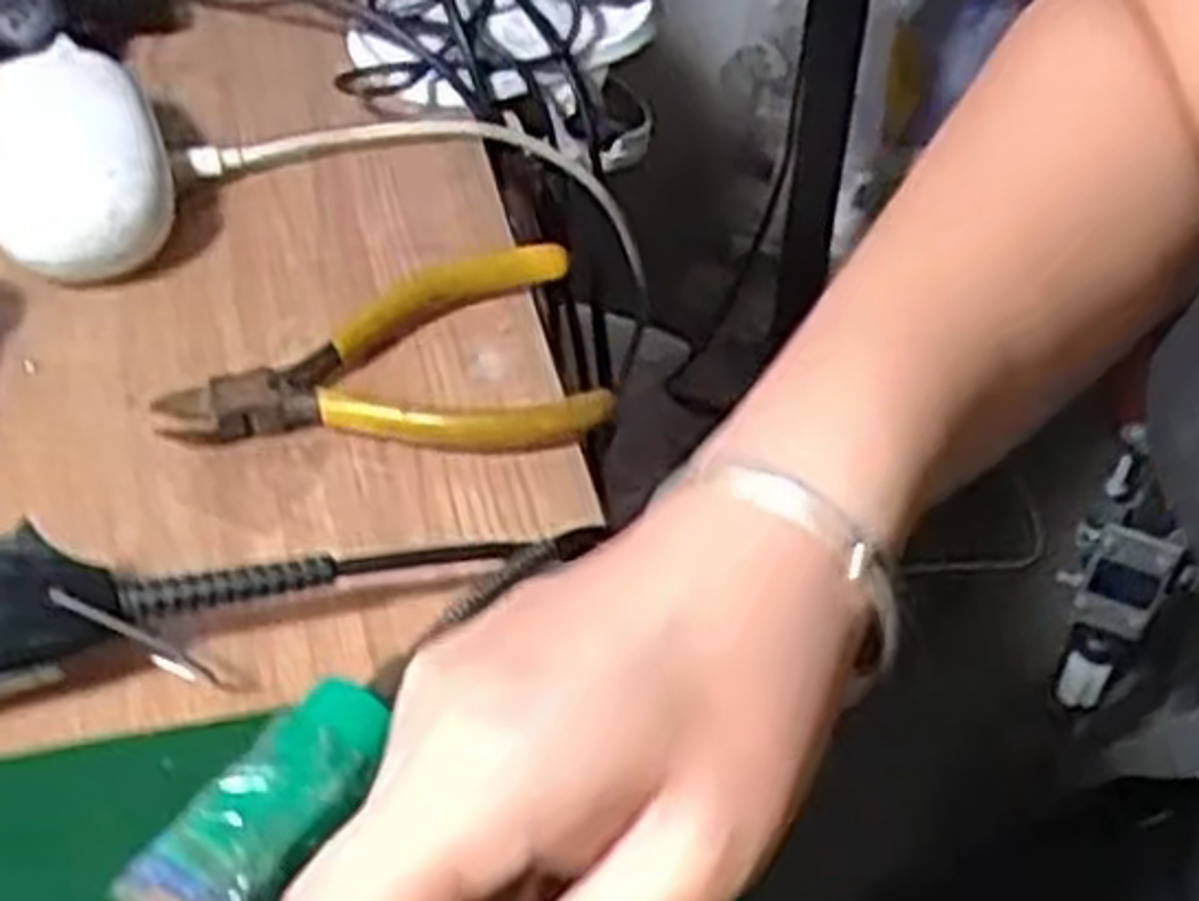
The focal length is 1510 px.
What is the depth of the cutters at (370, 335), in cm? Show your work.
Endpoints: (151, 414), (616, 400)
Actual span ≈ 13.2 cm
Apparent span = sqrt((616 - 151)^2 + (414 - 400)^2) = 465 px
Depth = focal length * actual span / apparent span = 1510 * 13.2 / 465 = 42.9 cm
